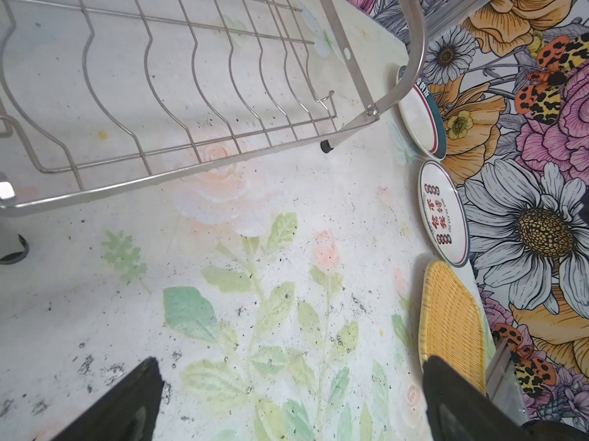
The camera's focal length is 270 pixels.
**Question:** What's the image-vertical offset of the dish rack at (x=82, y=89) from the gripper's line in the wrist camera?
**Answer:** 82 mm up

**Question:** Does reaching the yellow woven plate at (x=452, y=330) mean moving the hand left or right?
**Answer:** right

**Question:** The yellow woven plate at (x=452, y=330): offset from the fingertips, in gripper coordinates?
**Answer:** 257 mm right, 255 mm down and 252 mm forward

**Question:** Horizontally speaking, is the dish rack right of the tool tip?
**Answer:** nope

